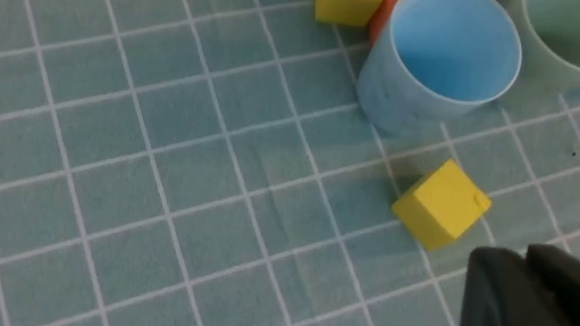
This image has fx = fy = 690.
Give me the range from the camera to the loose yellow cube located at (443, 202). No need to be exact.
39 centimetres from the camera.

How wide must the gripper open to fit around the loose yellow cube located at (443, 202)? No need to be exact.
About 5 centimetres across.

